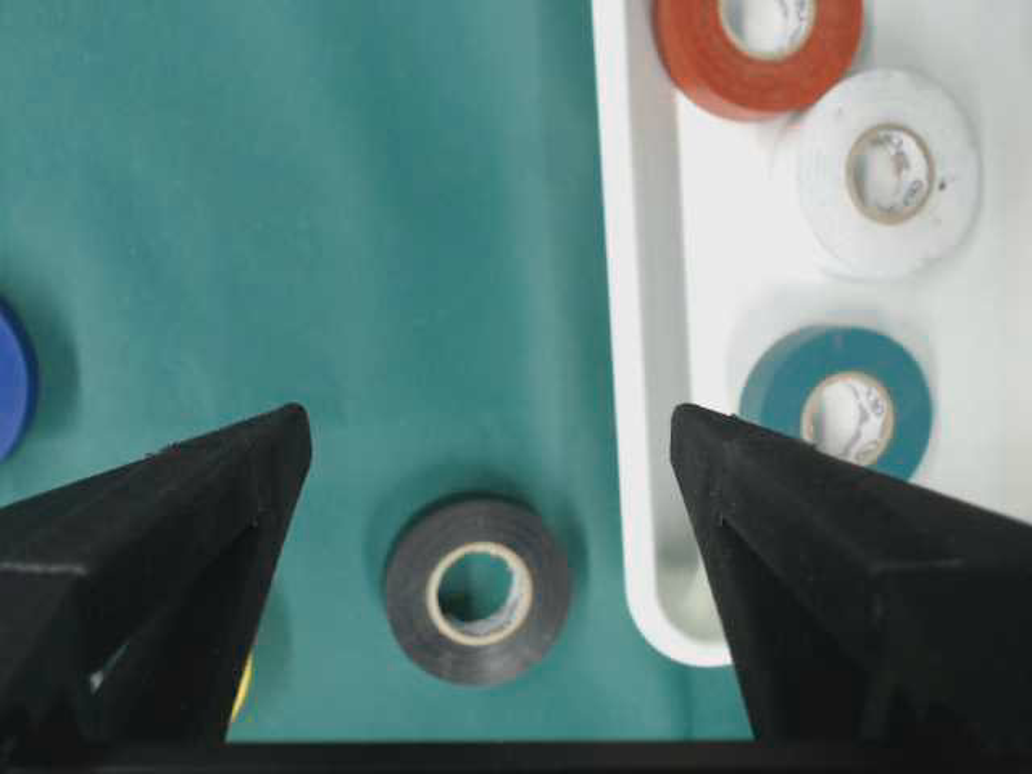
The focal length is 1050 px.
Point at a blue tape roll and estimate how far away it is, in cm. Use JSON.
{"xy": [815, 353], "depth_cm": 38.1}
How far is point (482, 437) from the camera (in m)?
0.377
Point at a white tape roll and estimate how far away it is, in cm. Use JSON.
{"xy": [887, 157], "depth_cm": 39.9}
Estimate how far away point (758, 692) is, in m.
0.122
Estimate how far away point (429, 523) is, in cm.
36.3
